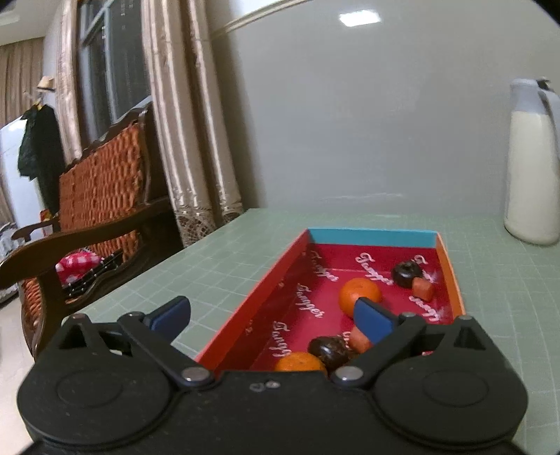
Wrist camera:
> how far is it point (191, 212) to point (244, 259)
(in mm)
322 millimetres or so.
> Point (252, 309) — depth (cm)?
Close to 21.2 centimetres.
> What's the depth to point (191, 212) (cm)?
Maybe 66.4 centimetres.
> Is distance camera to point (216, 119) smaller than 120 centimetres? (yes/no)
yes
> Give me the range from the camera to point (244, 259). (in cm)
Roughly 41.1 centimetres from the viewpoint.
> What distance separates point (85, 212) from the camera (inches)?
Somewhere near 42.6 inches.
